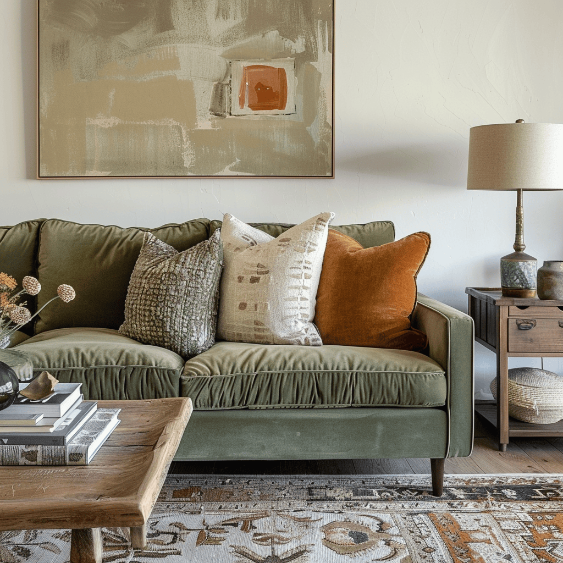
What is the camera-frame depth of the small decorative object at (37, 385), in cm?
112.8
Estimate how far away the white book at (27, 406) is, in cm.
106.5
